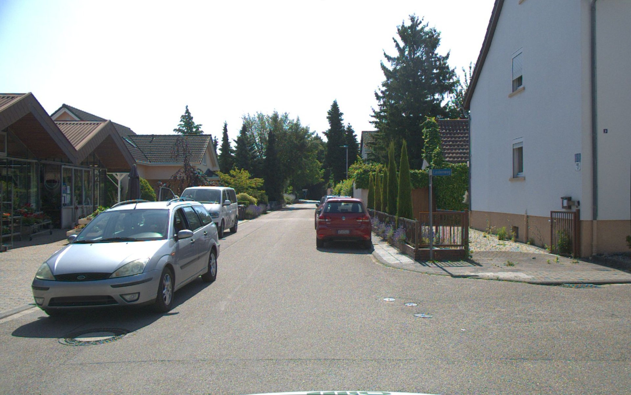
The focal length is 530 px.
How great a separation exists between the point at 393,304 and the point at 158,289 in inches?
132

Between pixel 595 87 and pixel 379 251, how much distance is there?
22.7ft

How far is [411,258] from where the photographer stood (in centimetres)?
1323

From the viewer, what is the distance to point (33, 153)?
20.1 metres

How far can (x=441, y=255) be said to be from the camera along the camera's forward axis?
42.8ft

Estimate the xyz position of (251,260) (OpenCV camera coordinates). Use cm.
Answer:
(-170, 156, 1316)

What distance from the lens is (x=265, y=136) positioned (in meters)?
66.0

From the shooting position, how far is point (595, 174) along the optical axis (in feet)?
42.5

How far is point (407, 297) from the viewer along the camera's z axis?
8310 millimetres

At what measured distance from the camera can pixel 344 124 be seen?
68562 millimetres

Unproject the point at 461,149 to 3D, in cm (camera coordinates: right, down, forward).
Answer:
(757, -228, 2847)

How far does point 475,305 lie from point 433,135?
22268mm

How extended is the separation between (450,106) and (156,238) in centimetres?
5079

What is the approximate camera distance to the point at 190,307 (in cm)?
761

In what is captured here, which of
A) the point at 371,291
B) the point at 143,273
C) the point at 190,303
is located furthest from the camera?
the point at 371,291

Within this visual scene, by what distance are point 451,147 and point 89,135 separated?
17.9 meters

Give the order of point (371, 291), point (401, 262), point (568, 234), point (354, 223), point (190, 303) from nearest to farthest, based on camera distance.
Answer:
point (190, 303), point (371, 291), point (401, 262), point (568, 234), point (354, 223)

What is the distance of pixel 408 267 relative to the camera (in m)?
12.0

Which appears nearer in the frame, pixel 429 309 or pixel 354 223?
pixel 429 309

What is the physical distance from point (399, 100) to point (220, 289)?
45.0m

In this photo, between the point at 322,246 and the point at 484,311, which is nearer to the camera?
the point at 484,311

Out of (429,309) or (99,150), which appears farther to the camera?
(99,150)

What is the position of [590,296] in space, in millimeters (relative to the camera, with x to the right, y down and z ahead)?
(4280, 1539, 8423)
